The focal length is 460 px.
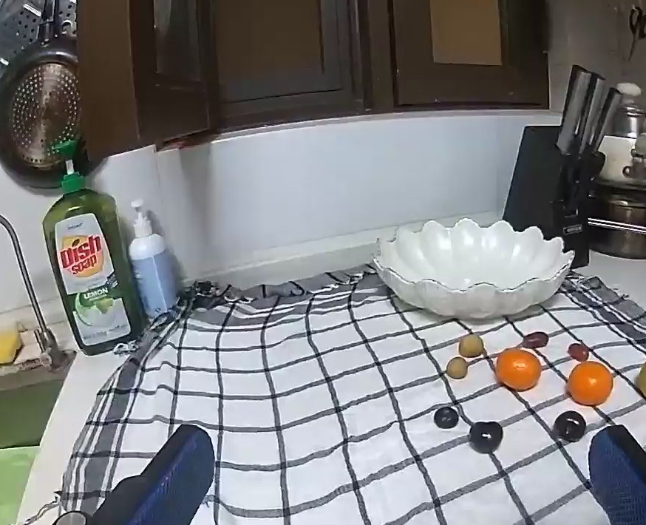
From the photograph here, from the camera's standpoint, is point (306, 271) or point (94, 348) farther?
point (306, 271)

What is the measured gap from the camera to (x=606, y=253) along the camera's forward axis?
28.49 inches

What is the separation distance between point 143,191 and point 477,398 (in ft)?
1.84

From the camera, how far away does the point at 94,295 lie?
0.58 metres

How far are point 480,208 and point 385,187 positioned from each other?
20.2 cm

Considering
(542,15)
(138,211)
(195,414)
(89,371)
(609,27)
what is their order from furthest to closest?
(542,15)
(609,27)
(138,211)
(89,371)
(195,414)

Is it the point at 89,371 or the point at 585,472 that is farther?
the point at 89,371

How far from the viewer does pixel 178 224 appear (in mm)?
701

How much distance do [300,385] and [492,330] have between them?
0.805 ft

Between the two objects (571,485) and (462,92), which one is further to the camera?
(462,92)

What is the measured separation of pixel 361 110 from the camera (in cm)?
81.2

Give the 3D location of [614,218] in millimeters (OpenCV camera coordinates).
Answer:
(511, -88, 686)

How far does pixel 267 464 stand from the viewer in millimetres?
369

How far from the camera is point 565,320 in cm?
52.6

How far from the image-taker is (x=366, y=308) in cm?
63.2

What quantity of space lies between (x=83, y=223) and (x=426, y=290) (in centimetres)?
45.7

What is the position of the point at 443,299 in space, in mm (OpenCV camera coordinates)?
(144, 44, 529)

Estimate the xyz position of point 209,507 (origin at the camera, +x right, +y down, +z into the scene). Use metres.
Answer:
(-0.098, 0.191, 0.319)

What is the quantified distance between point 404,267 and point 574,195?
0.30 meters

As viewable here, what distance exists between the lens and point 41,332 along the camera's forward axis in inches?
23.40

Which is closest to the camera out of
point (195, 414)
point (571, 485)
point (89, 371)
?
point (571, 485)

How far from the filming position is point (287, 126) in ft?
2.34

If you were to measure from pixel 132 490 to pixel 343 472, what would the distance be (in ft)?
0.99
